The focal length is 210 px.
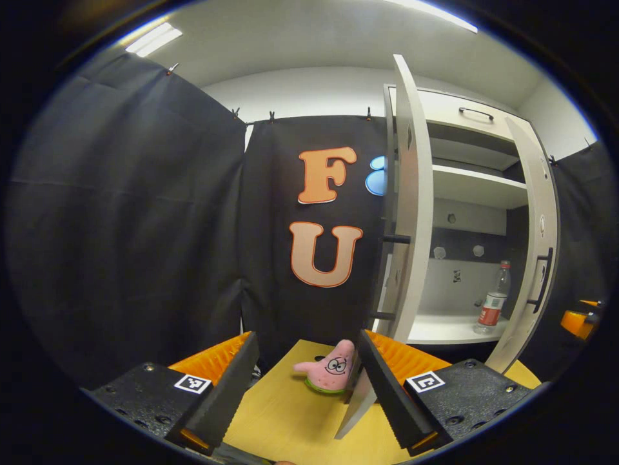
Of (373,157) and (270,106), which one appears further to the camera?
(270,106)

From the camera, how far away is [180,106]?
1.722 feet

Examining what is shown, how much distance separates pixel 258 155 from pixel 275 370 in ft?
3.552

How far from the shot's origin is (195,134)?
25.12 inches

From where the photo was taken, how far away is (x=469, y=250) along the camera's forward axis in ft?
1.864

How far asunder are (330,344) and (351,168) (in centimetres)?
91.1

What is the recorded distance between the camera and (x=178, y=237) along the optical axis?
1.993 ft

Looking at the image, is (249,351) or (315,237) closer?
(249,351)

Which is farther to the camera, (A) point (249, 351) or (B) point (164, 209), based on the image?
(B) point (164, 209)

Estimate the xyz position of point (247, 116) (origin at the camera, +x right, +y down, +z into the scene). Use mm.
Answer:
(-367, -790, 1018)

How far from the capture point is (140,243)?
459 millimetres

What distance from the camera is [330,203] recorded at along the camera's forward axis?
0.858 meters

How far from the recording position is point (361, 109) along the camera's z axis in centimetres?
88.4

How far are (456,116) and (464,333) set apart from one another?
658mm

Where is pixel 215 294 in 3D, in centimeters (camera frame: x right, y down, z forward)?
(-39.3, 29.2, 75.9)

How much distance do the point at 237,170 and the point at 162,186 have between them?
0.445 meters

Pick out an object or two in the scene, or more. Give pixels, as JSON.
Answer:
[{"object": "yellow worktop", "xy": [285, 420]}, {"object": "bottle", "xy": [494, 305]}]

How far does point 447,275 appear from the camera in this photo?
1.919 feet
